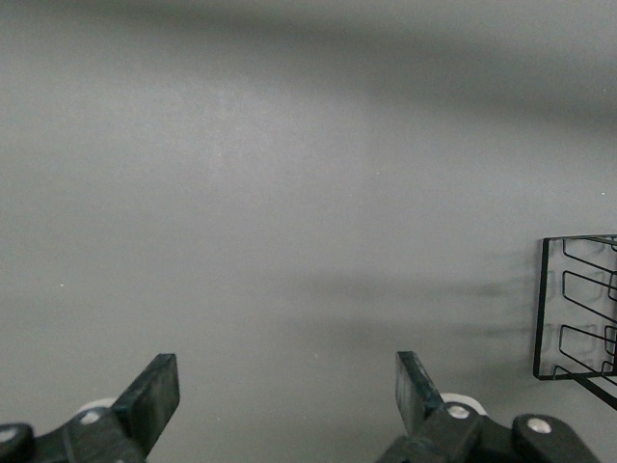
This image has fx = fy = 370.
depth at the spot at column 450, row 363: 58 centimetres.
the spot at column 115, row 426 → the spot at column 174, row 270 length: 47 centimetres.
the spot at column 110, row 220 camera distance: 54 centimetres.
